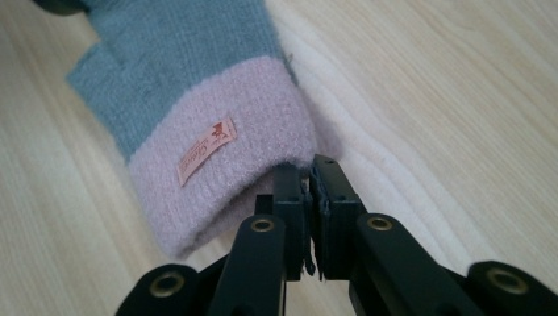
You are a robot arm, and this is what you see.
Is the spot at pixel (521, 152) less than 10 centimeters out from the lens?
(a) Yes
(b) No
(b) No
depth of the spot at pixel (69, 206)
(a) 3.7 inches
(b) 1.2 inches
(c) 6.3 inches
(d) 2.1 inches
(c) 6.3 inches
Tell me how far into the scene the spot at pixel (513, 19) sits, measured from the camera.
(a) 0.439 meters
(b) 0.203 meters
(b) 0.203 meters
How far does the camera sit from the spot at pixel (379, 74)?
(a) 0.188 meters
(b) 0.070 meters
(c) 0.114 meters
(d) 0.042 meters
(a) 0.188 meters
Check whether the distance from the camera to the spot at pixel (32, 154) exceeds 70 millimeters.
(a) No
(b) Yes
(b) Yes
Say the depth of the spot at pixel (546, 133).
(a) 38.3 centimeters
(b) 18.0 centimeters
(b) 18.0 centimeters
